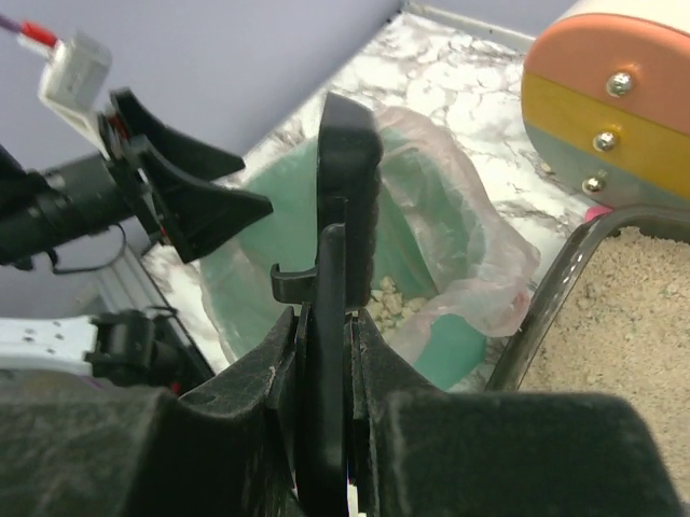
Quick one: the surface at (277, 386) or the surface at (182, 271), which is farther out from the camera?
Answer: the surface at (182, 271)
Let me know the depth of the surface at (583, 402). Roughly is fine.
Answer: 34 mm
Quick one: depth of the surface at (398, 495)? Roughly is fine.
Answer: 30 mm
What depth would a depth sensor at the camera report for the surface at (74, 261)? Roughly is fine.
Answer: 771 mm
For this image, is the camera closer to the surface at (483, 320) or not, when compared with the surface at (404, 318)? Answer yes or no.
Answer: yes
